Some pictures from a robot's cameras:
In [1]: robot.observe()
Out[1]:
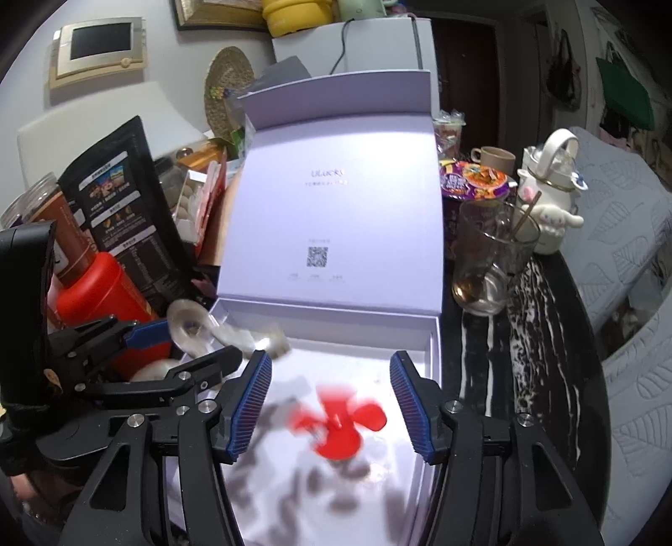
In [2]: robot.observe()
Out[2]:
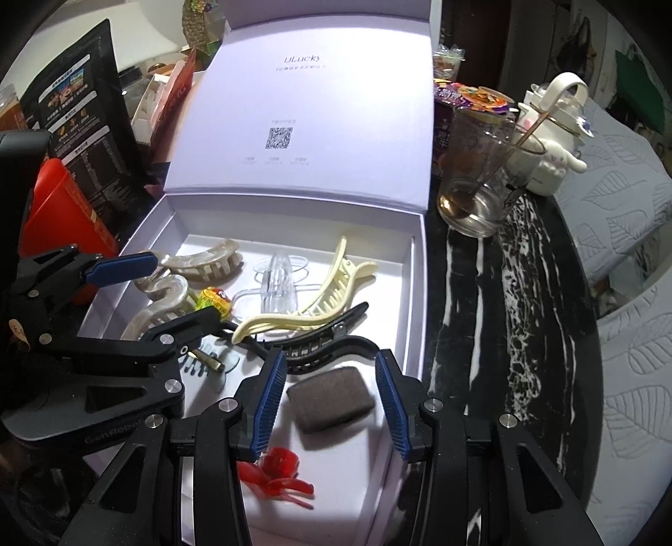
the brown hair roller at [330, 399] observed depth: 12.1 cm
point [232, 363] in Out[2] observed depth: 16.5 cm
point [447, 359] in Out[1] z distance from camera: 23.0 cm
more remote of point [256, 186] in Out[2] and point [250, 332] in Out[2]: Point [256, 186] in Out[2]
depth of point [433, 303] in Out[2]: 18.9 cm
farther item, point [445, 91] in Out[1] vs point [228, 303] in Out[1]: Point [445, 91] in Out[1]
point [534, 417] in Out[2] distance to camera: 13.2 cm
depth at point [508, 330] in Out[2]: 17.2 cm
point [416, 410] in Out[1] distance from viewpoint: 7.7 cm
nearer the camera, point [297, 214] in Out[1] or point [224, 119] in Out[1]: Point [297, 214] in Out[1]
